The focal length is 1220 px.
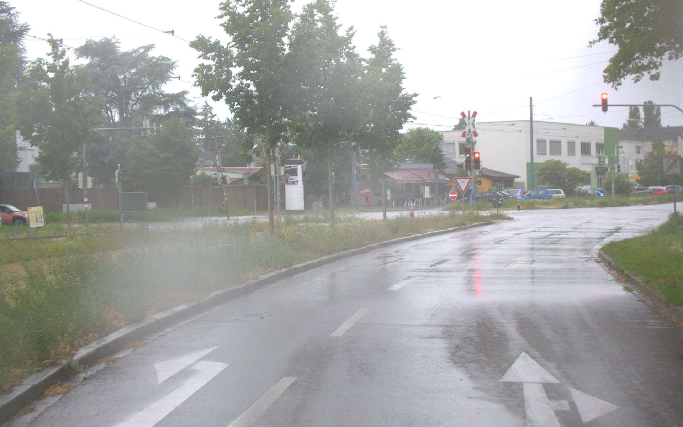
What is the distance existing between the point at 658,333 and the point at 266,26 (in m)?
14.4

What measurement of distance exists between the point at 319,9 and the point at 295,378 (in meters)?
17.7

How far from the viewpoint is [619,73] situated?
147 feet

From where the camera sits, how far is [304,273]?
74.5 feet

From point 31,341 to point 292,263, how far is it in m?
13.3

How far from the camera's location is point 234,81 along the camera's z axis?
26349 mm

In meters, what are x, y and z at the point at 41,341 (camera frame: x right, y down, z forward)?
(-2.46, 1.09, 10.07)

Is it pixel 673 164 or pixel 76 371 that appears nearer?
pixel 76 371

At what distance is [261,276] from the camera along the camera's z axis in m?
20.4

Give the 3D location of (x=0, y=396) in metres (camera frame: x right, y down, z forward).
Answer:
(-2.38, 1.31, 8.59)

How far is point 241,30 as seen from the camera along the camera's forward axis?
26857 mm

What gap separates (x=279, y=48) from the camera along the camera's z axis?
2581 centimetres

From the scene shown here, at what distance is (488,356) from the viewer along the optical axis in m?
11.8

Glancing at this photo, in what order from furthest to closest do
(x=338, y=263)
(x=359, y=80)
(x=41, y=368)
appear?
(x=359, y=80)
(x=338, y=263)
(x=41, y=368)

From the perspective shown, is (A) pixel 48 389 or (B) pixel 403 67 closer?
(A) pixel 48 389

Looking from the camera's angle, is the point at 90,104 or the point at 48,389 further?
the point at 90,104

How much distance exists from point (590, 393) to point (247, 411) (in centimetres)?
284

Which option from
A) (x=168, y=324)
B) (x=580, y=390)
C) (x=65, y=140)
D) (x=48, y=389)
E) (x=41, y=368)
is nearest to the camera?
(x=41, y=368)

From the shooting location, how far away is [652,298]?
58.2ft

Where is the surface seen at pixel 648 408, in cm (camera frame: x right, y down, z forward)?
(228, 146, 900)

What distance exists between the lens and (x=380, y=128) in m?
39.9

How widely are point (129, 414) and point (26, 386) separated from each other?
29.7 inches

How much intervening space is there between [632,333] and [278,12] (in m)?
13.7
